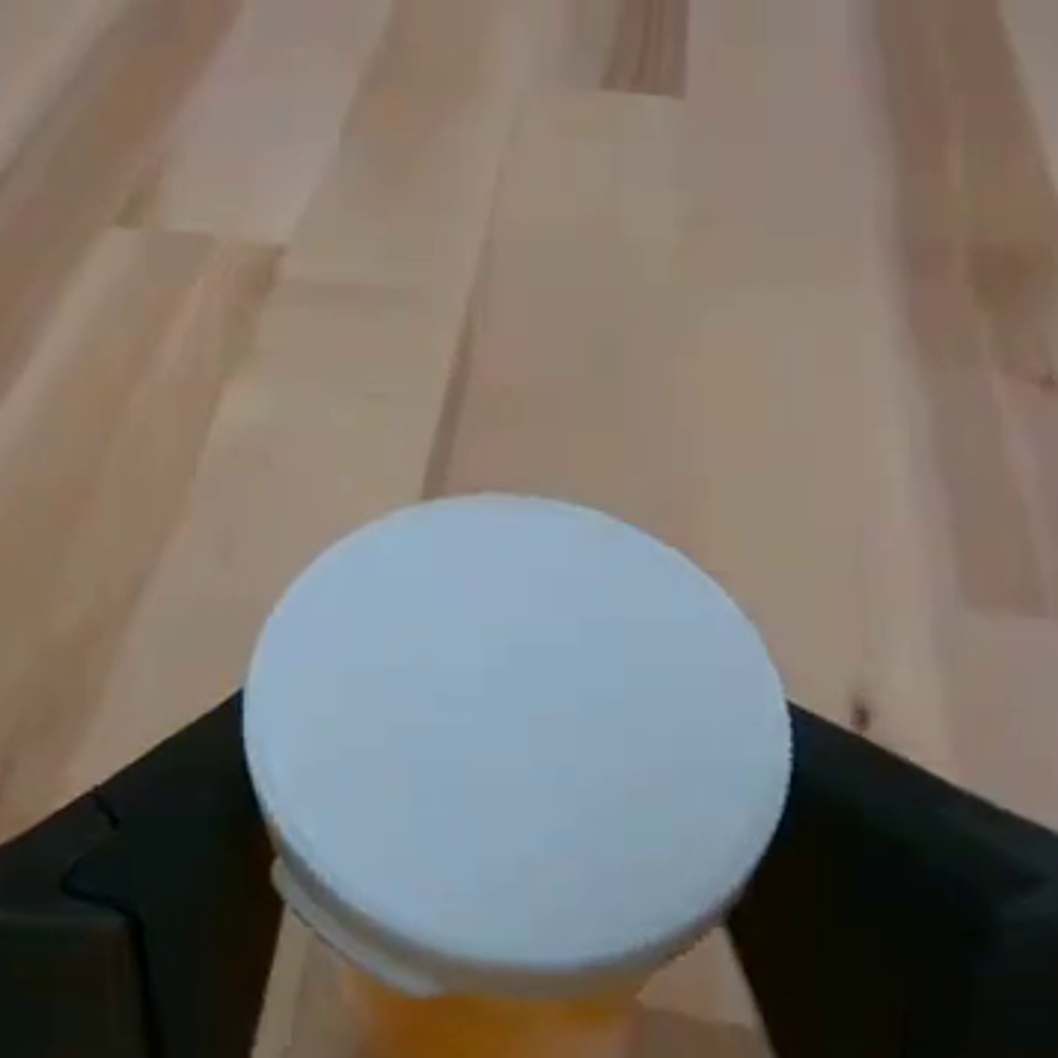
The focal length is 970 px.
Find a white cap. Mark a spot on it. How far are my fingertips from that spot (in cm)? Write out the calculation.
Where the fingertips would meet: pixel (485, 712), depth ≈ 11.0 cm
White cap: pixel (515, 708), depth ≈ 7.9 cm
Forward = object depth - fingertip depth = 7.9 - 11.0 = -3.1 cm
Right of the fingertips ≈ 0.0 cm
Down from the fingertips ≈ -0.6 cm
Total distance = √(forward² + right² + down²) = √((-3.1)² + 0.0² + (-0.6)²) = 3.2 cm
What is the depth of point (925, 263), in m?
0.217
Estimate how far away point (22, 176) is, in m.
0.240
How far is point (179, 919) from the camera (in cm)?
6.8
